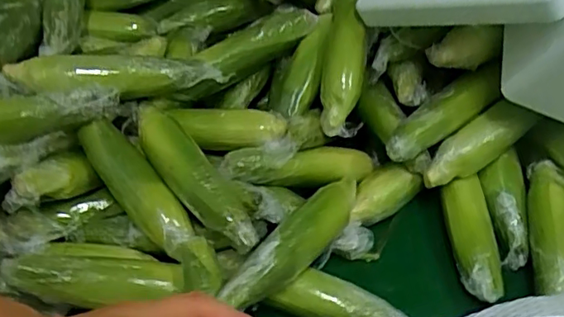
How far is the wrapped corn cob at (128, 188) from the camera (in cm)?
62.8
